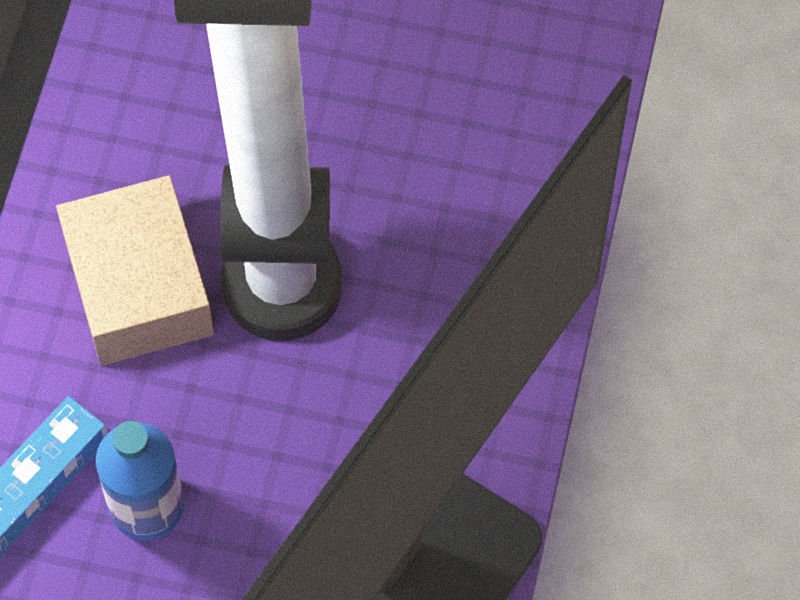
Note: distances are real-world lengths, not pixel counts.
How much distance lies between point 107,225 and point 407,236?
0.29 metres

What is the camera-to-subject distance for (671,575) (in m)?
3.26

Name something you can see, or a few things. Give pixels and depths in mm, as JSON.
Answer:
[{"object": "bottle", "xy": [140, 480], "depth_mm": 2288}]

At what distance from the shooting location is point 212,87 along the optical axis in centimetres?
259.9

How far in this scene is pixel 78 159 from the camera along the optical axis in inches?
100.98

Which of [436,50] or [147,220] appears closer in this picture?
[147,220]

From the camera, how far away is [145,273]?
2437mm

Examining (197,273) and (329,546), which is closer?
(329,546)

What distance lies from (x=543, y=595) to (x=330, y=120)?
89.2 centimetres

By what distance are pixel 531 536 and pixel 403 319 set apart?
0.818 ft

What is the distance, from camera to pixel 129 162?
2564 mm

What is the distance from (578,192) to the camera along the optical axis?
2.11m

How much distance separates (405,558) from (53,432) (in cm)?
34.3

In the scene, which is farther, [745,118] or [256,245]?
[745,118]

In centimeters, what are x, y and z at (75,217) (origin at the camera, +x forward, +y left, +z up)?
(246.0, 30.3, 7.7)

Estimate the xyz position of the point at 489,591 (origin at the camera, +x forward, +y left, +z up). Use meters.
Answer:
(2.373, -0.081, -0.262)

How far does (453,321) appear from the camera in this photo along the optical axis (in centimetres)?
197.3

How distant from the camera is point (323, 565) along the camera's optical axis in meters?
2.02
